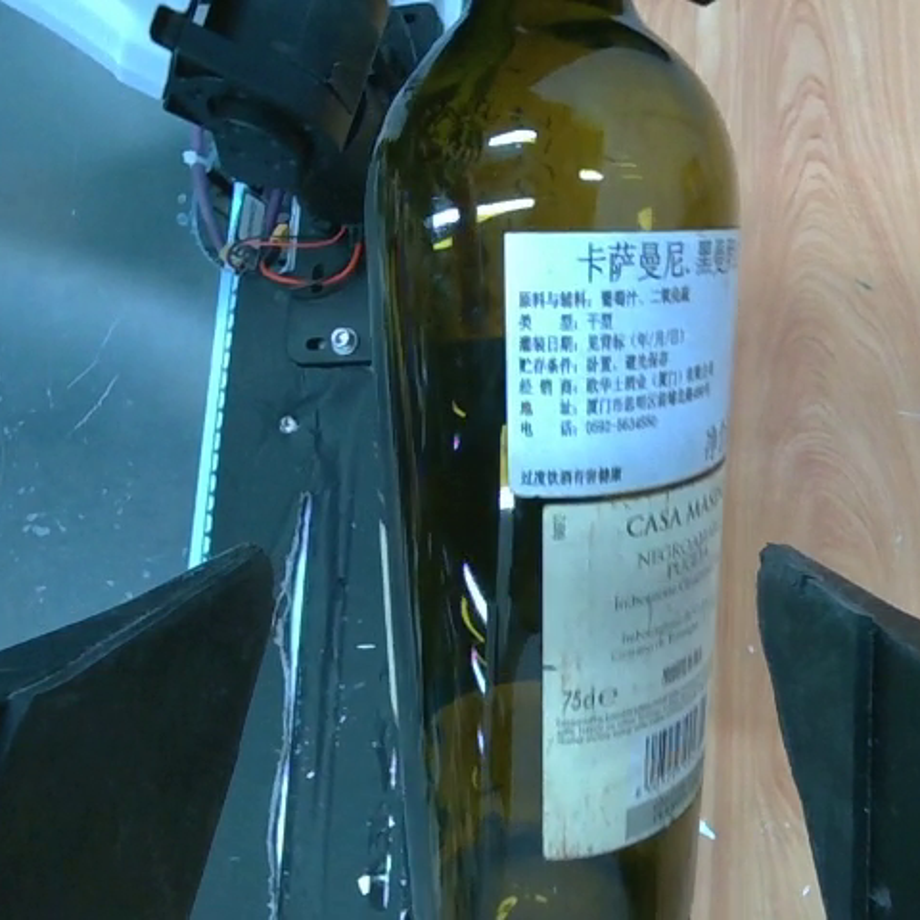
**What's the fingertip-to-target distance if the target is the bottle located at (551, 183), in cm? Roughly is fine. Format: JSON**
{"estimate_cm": 7}

